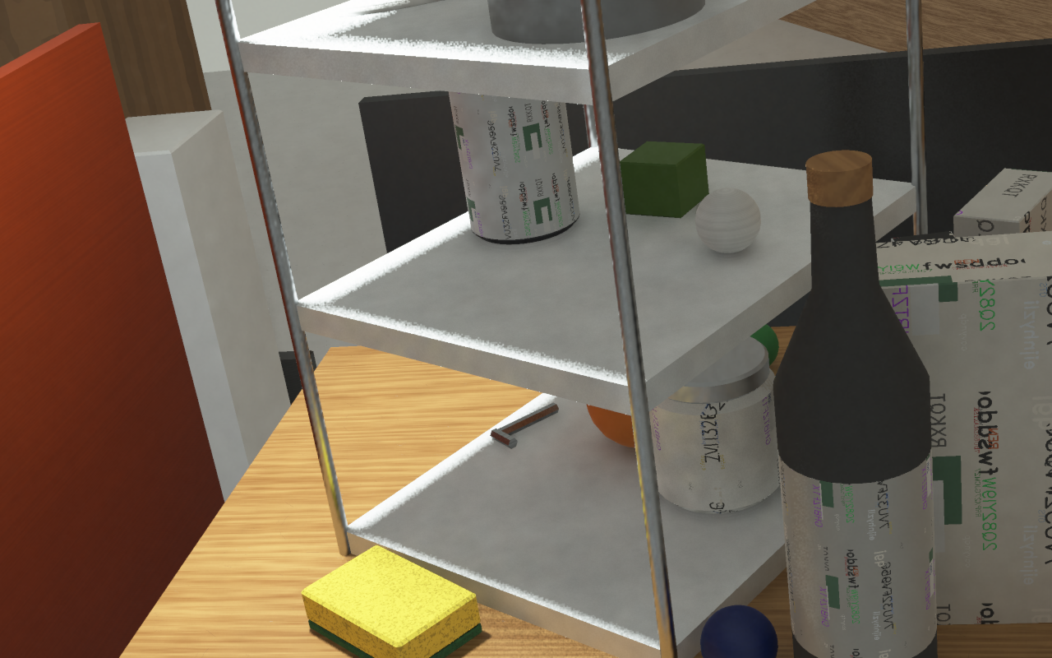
Tell me how far into the scene the sponge at pixel <391, 609> sits, measured from the camera.
It's 88.3 cm away.

If you stretched a string from the block at pixel <664, 178> straight to the sponge at pixel <391, 609>, how long would it be?
Roughly 32.5 cm in a straight line.

From where this photo was taken, how far away is the jar at pixel <719, 435>?
The camera is 91.8 cm from the jar at pixel <719, 435>.

ok so the ball at pixel <727, 220> and the point at <485, 456>, which one is further away from the camera in this shot
The point at <485, 456> lies farther out.

What distance is the block at pixel <664, 178> from the camera at?
96.0 cm.

How much farther from the viewer is the point at <391, 159> than the point at <312, 610>?
Approximately 56.2 cm.

How far back from the lens is the point at <43, 470>?
Somewhere near 112.0 cm.

What margin of depth does the point at <231, 386> have over the point at <615, 273>?
Close to 147.5 cm.

